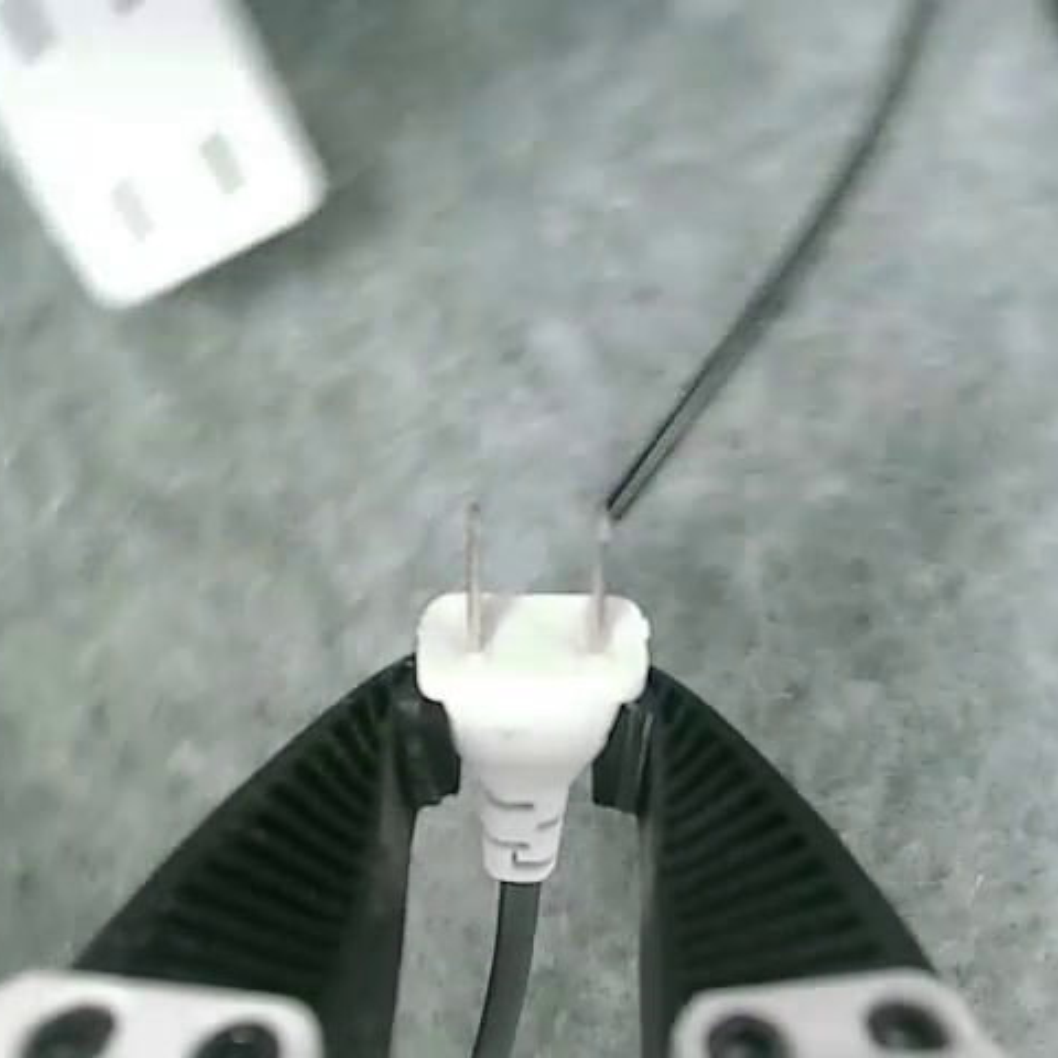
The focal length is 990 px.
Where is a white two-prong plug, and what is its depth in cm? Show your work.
Pixel: (532, 673)
Edges: (417, 639), (609, 727)
Apparent size = √((609 − 417)² + (727 − 639)²) = 211 px
Real size ≈ 2.4 cm
Distance = focal length × real size ÷ apparent size = 990 × 2.4 ÷ 211 = 11.3 cm
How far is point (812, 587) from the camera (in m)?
0.180
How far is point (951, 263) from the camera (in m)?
0.167
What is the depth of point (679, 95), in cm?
14.9
